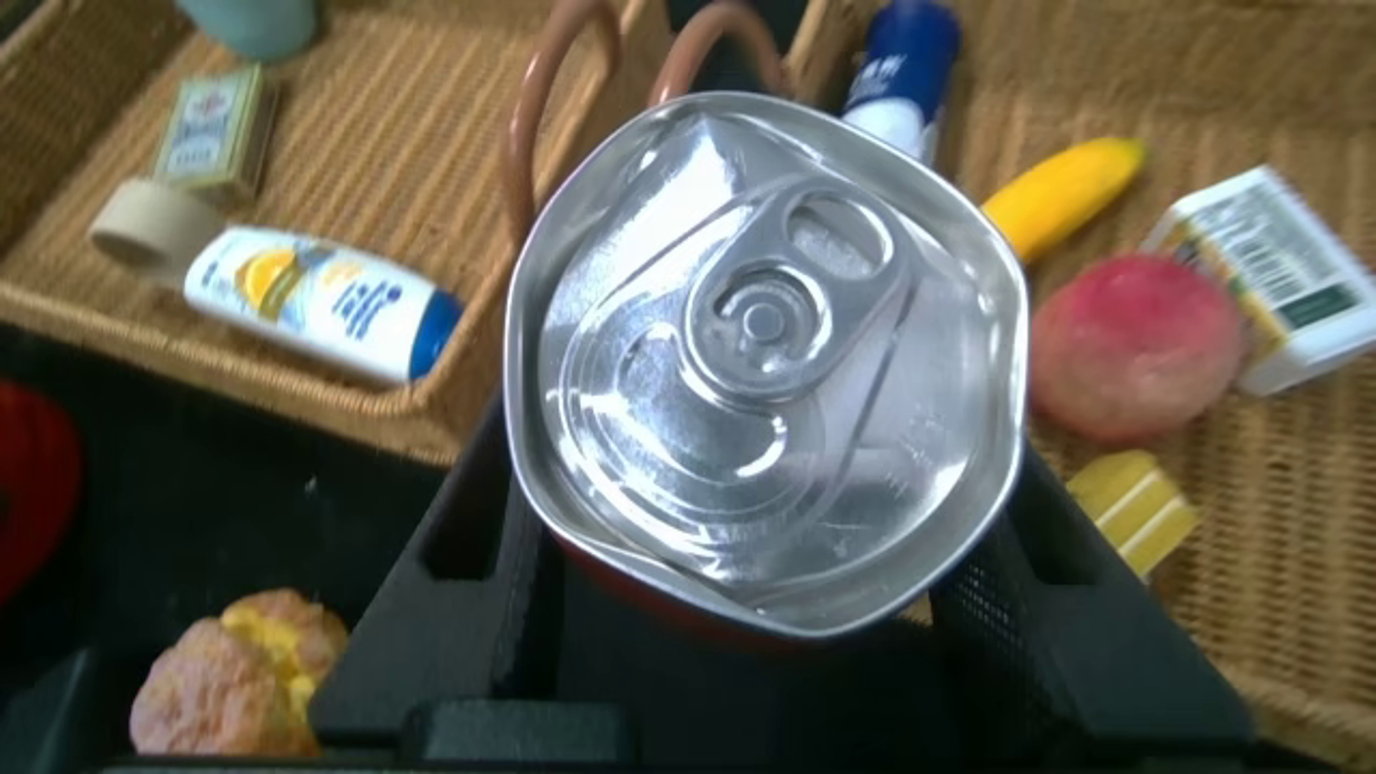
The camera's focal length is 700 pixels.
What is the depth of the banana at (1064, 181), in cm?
31.5
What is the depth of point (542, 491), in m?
0.087
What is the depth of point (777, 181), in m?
0.097
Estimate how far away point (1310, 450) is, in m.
0.279
